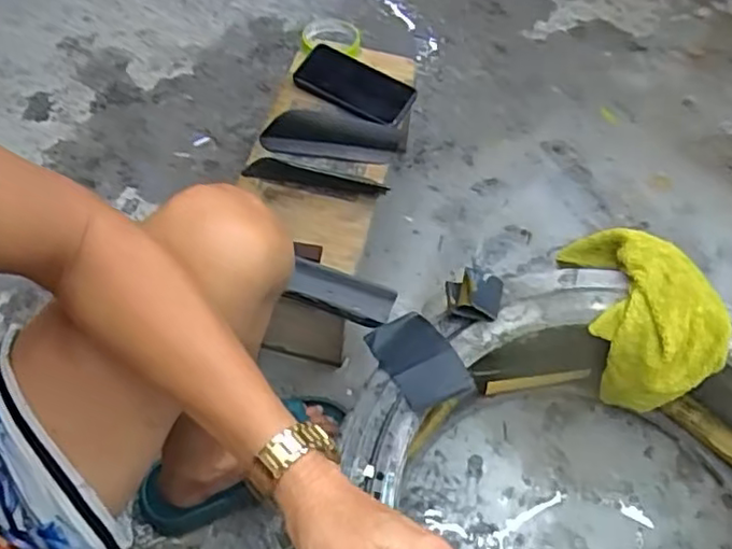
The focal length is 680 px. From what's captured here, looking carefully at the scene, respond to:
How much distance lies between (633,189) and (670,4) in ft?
1.683

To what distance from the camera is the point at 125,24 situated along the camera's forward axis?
1.255 m

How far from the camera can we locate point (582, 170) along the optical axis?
1.126m

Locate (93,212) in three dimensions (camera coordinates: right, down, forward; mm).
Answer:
(-164, -37, 422)

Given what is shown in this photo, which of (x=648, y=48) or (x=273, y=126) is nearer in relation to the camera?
(x=273, y=126)

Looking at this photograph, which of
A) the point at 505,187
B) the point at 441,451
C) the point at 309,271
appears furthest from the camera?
the point at 505,187

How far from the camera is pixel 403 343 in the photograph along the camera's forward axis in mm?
704

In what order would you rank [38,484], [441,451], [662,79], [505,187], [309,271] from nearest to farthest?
[38,484] → [309,271] → [441,451] → [505,187] → [662,79]

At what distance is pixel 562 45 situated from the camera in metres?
1.298

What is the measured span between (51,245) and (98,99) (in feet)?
2.784

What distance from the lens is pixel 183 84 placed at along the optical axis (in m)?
1.195

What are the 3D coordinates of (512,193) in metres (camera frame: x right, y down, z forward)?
(0.239, -0.132, 1.099)

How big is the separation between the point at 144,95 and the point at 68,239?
0.862 meters

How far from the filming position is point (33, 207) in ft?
1.247

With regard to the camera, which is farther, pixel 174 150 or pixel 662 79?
pixel 662 79

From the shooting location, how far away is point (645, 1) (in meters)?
1.364

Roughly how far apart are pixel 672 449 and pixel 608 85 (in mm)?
685

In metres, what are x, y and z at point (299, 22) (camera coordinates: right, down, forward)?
(-0.121, -0.466, 1.269)

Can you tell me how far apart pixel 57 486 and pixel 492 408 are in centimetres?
55.2

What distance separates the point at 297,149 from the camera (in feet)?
2.909

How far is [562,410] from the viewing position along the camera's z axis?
0.899 meters

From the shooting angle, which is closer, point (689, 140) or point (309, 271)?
point (309, 271)

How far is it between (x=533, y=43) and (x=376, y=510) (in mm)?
1133
